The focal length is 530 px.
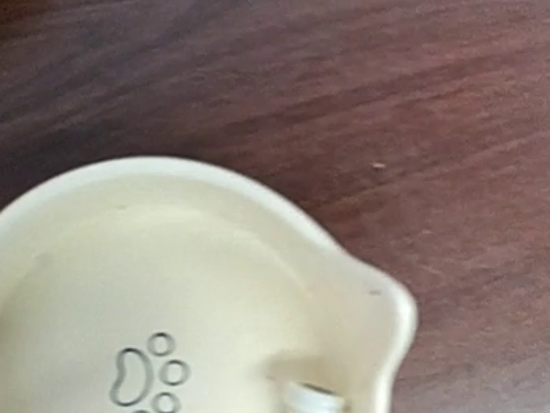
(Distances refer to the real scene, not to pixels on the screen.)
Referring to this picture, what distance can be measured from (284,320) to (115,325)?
0.052 meters

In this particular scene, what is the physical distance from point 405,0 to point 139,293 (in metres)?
0.160

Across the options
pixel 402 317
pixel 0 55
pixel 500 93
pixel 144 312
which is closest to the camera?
pixel 402 317

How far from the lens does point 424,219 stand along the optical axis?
0.189 m

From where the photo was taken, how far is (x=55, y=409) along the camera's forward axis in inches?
5.67

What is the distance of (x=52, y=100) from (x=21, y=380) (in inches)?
3.87

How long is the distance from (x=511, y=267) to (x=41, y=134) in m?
0.181

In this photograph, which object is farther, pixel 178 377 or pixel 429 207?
pixel 429 207

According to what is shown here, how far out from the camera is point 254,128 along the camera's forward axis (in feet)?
0.612

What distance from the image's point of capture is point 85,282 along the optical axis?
0.508 feet

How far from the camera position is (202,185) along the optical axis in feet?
0.474

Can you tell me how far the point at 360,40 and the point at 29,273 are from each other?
14.9 cm

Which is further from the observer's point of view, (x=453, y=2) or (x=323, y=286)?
(x=453, y=2)

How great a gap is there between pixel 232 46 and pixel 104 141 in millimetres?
59

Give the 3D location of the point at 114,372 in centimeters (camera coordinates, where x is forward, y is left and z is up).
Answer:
(15.0, 4.9, -5.0)

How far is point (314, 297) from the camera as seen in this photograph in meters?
0.156

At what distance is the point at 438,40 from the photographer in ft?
0.685

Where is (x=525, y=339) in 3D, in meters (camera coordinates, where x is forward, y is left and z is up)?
(0.184, -0.097, -0.050)

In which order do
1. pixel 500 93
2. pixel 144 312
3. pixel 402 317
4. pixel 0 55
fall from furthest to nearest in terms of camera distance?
pixel 500 93 → pixel 0 55 → pixel 144 312 → pixel 402 317

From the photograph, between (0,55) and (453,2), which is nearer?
(0,55)

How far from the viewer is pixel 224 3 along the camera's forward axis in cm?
19.7

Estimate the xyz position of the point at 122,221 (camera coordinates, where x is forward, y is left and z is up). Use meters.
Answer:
(0.160, 0.047, -0.004)

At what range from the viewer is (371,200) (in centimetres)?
18.7
